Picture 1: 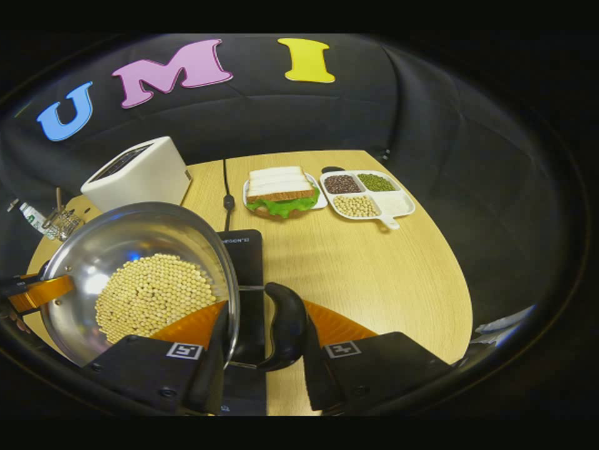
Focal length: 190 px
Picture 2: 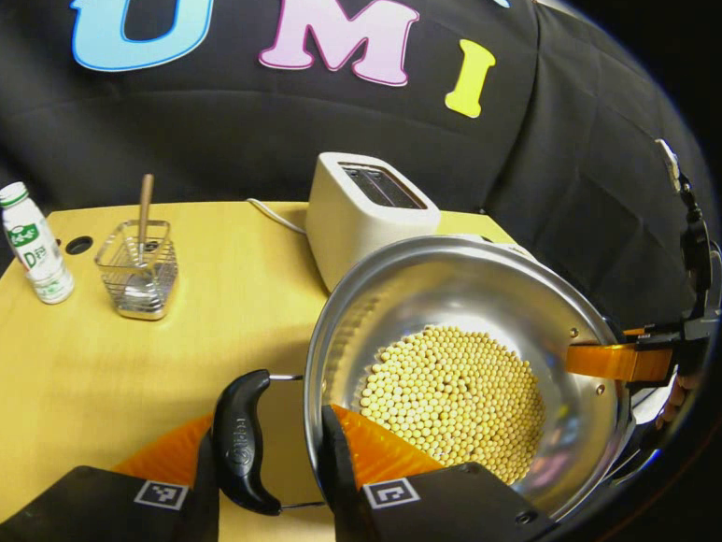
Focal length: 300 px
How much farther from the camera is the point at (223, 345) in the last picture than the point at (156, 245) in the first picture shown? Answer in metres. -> 0.167m
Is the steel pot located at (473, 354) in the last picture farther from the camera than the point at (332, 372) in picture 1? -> yes
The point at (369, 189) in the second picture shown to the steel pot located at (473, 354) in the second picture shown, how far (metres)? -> 0.282m
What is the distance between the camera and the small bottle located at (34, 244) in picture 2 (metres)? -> 0.199m
